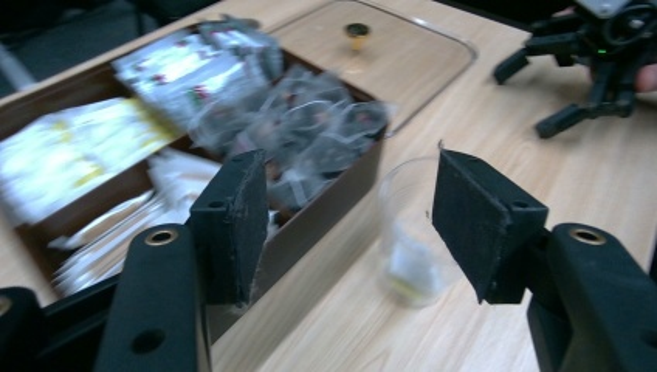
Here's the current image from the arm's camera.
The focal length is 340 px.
Depth to point [76, 124], please. Measure in millimeters. No need to be exact.
Answer: 301
Any idea how far point [76, 124] is from point [51, 48]? Measure in millimeters. No need to be exact.
Answer: 1983
please estimate depth for point [194, 95]
Measure in millimeters. No need to be exact.
Answer: 277
Which is closest to the camera between point [482, 59] and point [361, 168]?
Answer: point [361, 168]
i need the depth for point [244, 112]
Measure in millimeters. No need to be exact.
Answer: 274
I'm trying to tell which is farther from the camera, point [51, 48] or point [208, 199].
Answer: point [51, 48]
